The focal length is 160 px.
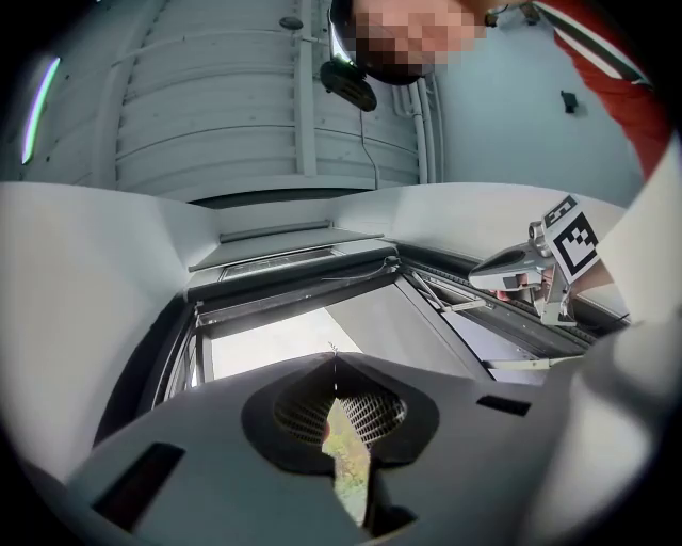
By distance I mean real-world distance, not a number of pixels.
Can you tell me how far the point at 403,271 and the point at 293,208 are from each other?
0.811 metres

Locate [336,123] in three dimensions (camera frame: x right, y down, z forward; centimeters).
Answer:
(-2.9, -142.3, 120.5)

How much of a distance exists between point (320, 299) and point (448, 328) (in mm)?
411

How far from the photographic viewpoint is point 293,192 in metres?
1.130

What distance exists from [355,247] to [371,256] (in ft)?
1.135

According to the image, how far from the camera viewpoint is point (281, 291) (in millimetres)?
410

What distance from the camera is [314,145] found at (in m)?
1.046

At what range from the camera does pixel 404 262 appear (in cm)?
56.5

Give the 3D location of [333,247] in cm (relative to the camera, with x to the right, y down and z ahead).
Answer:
(-4.5, -18.2, 115.4)

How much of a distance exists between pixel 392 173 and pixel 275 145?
4.215ft

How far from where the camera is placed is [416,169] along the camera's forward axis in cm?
179.5

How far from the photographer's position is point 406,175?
1.751 metres

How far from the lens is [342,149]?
1318 millimetres

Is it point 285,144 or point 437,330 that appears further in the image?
point 285,144

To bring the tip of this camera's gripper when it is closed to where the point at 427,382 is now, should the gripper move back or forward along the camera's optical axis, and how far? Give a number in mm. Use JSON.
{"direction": "back", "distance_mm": 52}

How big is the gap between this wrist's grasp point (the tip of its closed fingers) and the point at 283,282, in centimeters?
35.4

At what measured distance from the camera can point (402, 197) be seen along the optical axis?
0.576 meters

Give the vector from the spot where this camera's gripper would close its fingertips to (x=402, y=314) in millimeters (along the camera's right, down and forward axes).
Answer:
(231, 102, 469)

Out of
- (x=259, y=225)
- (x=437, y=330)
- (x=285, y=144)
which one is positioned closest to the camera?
(x=437, y=330)

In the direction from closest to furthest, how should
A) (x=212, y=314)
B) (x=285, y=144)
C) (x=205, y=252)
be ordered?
(x=212, y=314) → (x=205, y=252) → (x=285, y=144)

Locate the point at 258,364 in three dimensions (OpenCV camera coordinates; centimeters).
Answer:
(-20.7, 23.4, 35.8)

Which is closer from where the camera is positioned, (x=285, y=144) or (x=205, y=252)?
(x=205, y=252)

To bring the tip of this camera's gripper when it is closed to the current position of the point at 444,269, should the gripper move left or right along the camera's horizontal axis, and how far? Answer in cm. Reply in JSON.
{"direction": "right", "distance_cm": 31.8}

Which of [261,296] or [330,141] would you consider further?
[330,141]

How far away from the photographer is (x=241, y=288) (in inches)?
15.01

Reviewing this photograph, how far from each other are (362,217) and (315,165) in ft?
2.184

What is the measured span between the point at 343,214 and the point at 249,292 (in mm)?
773
